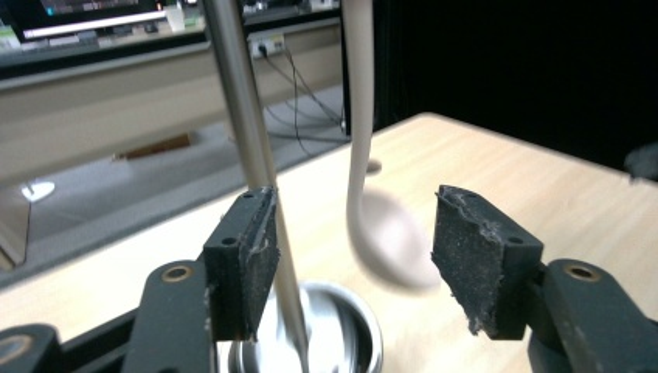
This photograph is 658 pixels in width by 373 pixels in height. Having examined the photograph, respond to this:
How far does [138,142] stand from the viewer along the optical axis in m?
1.507

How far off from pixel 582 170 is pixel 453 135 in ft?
0.687

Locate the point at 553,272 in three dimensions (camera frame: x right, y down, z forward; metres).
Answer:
(0.043, 0.017, 0.065)

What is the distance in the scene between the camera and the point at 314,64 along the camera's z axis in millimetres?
1815

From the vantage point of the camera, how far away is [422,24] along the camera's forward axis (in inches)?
52.87

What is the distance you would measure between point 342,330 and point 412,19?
1.377 metres

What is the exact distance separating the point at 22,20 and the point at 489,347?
2.016 metres

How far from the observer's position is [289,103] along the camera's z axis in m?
2.319

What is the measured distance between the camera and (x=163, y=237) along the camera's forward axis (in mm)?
457

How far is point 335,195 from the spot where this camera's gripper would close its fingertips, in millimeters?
394

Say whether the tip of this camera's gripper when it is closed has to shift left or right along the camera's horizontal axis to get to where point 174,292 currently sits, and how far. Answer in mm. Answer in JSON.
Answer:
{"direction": "left", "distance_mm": 38}

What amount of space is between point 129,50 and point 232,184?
90.0cm

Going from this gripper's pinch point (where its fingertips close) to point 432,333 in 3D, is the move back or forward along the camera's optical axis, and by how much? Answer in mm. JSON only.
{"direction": "forward", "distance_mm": 195}

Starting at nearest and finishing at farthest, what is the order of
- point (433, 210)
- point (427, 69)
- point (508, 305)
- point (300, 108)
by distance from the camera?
point (508, 305) < point (433, 210) < point (427, 69) < point (300, 108)

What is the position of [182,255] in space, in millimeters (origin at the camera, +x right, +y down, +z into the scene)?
(-185, 87, 423)

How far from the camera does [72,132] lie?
1343mm

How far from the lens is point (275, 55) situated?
1.665 m

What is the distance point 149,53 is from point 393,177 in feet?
3.041

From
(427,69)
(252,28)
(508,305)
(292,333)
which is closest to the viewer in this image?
(508,305)

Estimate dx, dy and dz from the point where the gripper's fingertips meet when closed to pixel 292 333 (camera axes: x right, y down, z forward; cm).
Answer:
(-4.1, 11.7, 17.1)

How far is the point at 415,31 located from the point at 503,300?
150.5 centimetres

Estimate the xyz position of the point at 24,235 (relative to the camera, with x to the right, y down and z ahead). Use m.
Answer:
(-1.400, 0.223, 1.534)

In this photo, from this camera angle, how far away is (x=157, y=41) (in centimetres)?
101.4

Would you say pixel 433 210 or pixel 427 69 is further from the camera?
pixel 427 69

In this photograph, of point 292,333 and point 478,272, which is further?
point 292,333

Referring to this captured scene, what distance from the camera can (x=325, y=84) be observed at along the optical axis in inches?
75.13

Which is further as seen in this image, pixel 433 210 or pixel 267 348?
pixel 433 210
